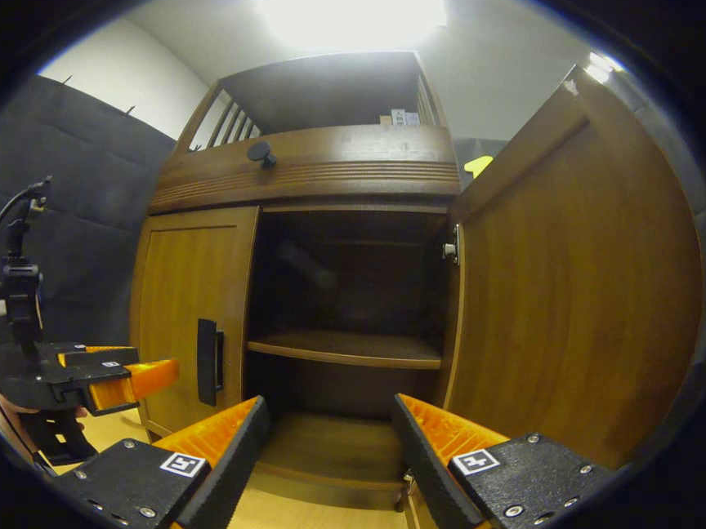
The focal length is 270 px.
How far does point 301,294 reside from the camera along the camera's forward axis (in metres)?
0.672

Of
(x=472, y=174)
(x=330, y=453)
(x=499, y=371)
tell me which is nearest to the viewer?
(x=499, y=371)

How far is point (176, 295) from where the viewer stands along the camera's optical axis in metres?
0.336

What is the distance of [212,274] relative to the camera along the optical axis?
13.06 inches

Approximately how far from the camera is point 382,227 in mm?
448

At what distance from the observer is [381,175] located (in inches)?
12.66

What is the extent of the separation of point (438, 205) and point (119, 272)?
49.52 inches

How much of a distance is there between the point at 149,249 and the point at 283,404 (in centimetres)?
59.4

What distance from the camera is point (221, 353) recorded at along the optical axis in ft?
1.000

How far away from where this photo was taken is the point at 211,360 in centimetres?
28.4

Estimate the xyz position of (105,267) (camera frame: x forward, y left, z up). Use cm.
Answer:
(75.8, 107.1, 1.3)

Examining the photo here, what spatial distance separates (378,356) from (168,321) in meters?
0.326

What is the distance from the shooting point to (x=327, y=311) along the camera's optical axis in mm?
656

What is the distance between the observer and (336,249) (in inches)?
26.89

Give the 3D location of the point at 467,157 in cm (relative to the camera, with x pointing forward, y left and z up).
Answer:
(96.0, -49.7, 52.1)

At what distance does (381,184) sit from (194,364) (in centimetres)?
39.1

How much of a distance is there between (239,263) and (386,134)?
0.297 metres

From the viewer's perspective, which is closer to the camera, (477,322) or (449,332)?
(477,322)

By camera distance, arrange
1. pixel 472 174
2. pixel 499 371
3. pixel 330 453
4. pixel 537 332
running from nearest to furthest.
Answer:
1. pixel 537 332
2. pixel 499 371
3. pixel 330 453
4. pixel 472 174

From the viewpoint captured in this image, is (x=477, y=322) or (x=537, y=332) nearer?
(x=537, y=332)

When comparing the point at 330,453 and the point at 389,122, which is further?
the point at 389,122

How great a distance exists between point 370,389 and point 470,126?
1.323m

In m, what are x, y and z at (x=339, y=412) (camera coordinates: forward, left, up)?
(0.618, 0.029, -0.465)
